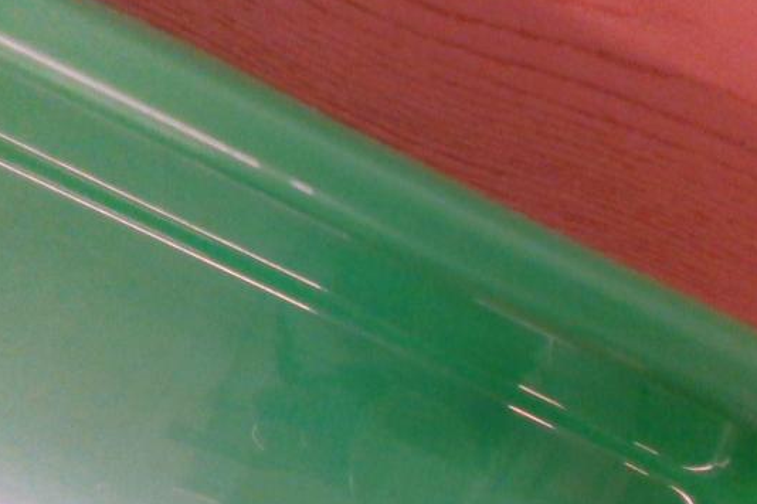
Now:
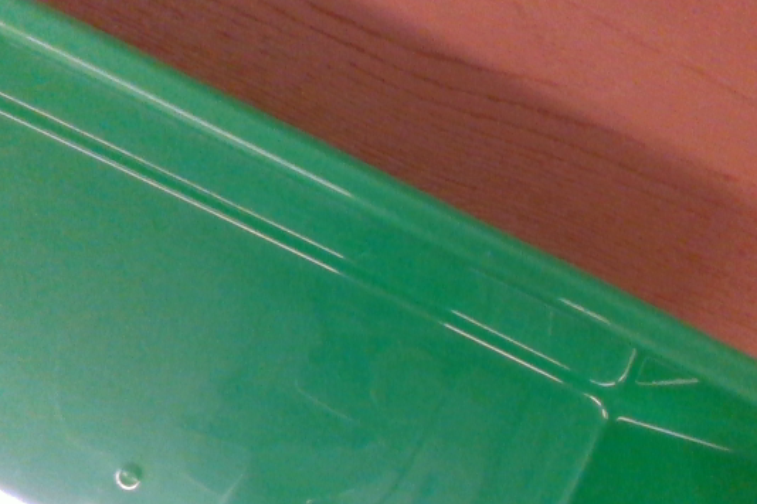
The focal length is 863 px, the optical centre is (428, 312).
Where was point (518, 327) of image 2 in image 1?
[565, 382]
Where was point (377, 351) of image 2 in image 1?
[353, 417]
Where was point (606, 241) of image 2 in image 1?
[696, 251]
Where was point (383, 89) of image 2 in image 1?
[362, 22]
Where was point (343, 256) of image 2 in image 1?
[302, 275]
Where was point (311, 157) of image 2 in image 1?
[184, 96]
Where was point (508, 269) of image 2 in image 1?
[593, 329]
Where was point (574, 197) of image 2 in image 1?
[650, 186]
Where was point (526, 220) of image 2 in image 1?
[577, 220]
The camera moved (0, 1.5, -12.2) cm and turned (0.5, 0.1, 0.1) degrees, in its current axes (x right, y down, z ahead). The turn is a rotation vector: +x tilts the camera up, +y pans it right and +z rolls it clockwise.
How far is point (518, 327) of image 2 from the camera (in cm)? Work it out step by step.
Same point in image 1: (565, 382)
Lens distortion: small
Corrected for the turn = (565, 382) rotated by (-0.5, -0.1, -0.1) degrees = (564, 389)
Parallax in y = 389 - 327 = 62 px
Pixels from centre = 389 - 312 = 77 px
Depth = (focal length * move down - pixels from centre * move ahead) / parallax = (863 * 1.5 - 77 * (-12.2)) / 62 = (1294.5 - (-939.4)) / 62 = 2233.9 / 62 = 36.0 cm
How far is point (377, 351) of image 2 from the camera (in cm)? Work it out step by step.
Same point in image 1: (353, 417)
Lens distortion: small
Corrected for the turn = (353, 417) rotated by (-0.5, -0.1, -0.1) degrees = (352, 425)
Parallax in y = 425 - 351 = 74 px
Pixels from centre = 425 - 312 = 113 px
Depth = (focal length * move down - pixels from centre * move ahead) / parallax = (863 * 1.5 - 113 * (-12.2)) / 74 = (1294.5 - (-1378.6)) / 74 = 2673.1 / 74 = 36.1 cm
